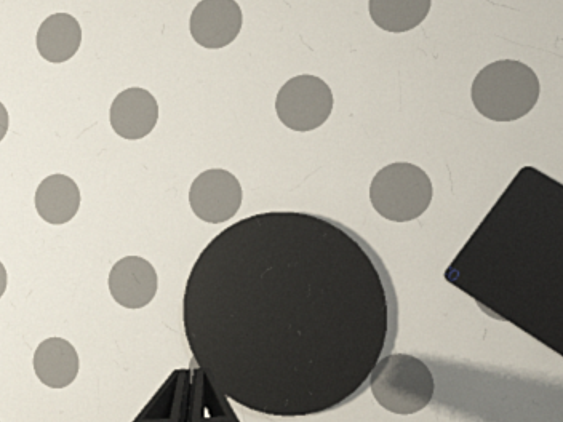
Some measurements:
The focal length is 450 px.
depth to the coaster at 285,314: 18.9 centimetres
camera-to-card at 562,277 distance: 18.3 centimetres
measured depth of the spot at pixel 32,309: 20.5 centimetres
